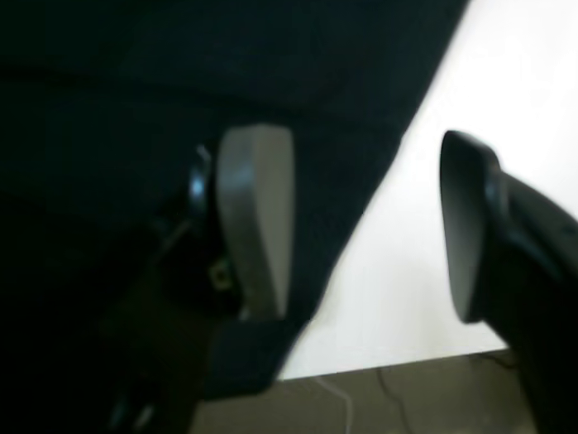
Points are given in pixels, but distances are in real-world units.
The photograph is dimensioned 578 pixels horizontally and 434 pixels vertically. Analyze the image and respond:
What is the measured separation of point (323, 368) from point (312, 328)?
0.02 metres

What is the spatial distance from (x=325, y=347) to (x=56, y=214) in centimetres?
11.2

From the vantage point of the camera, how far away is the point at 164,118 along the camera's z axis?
17.3 centimetres

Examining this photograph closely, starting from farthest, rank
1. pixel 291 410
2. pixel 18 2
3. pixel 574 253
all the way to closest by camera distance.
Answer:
pixel 291 410
pixel 18 2
pixel 574 253

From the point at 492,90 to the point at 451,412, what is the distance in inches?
40.73

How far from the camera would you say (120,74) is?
17.0cm

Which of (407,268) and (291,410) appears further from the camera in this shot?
(291,410)

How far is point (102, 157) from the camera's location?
17.2cm

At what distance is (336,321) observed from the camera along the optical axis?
191 mm

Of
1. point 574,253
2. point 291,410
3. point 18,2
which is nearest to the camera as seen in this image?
point 574,253

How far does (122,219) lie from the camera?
0.572 feet

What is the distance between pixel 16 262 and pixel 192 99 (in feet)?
0.27

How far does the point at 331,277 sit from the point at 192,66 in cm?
9.8

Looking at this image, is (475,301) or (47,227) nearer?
(475,301)

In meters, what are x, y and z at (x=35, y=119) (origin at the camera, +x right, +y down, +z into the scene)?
(-0.084, -0.033, 0.168)

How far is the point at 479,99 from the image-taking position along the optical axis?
0.19m

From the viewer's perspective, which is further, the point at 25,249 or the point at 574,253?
the point at 25,249

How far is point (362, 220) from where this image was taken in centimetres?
18.9

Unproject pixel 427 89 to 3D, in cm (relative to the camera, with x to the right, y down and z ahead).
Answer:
(6.0, -5.5, 18.6)

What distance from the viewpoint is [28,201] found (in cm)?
17.0

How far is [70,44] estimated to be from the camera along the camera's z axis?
0.17 meters

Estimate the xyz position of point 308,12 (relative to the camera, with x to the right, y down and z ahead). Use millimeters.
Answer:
(8, -81, 177)

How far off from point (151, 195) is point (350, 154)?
0.252 ft
